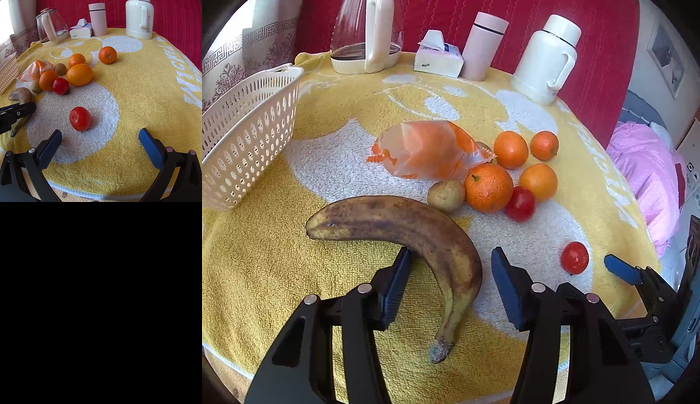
| nearer of point <587, 285> and the banana seen at <420, 227> | The banana seen at <420, 227> |
| point <451, 207> z-depth | 13.7 cm |
| depth reading for point <477, 316> | 11.1 cm |
